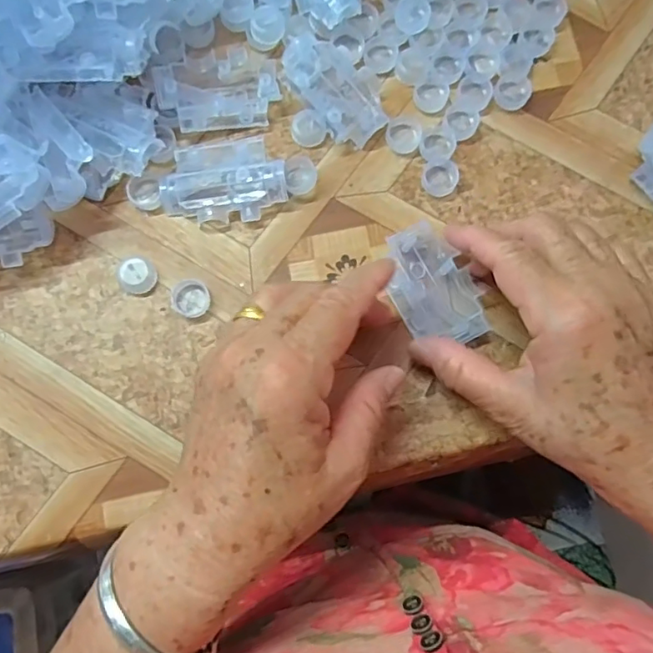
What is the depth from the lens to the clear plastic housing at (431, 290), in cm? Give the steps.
Opposite edges: (401, 230), (467, 343)
Actual size parallel to the image plane ≈ 7.1 cm
Size in pixels = √((467 - 401)² + (343 - 230)²) = 131 px
Focal length ≈ 550 px
Depth = focal length · actual size / size in pixels = 550 · 7.1 / 131 = 29.8 cm
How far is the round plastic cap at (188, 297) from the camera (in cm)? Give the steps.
Opposite edges: (170, 299), (211, 299)
Actual size parallel to the image plane ≈ 2.3 cm
Size in pixels = 211 - 170 = 41 px
Depth = focal length · actual size / size in pixels = 550 · 2.3 / 41 = 30.9 cm
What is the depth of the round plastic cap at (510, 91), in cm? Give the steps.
Opposite edges: (493, 93), (532, 93)
Actual size parallel to the image plane ≈ 2.3 cm
Size in pixels = 532 - 493 = 39 px
Depth = focal length · actual size / size in pixels = 550 · 2.3 / 39 = 32.4 cm
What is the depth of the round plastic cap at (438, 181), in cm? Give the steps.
Opposite edges: (420, 178), (460, 178)
Actual size parallel to the image plane ≈ 2.3 cm
Size in pixels = 460 - 420 = 40 px
Depth = focal length · actual size / size in pixels = 550 · 2.3 / 40 = 31.6 cm
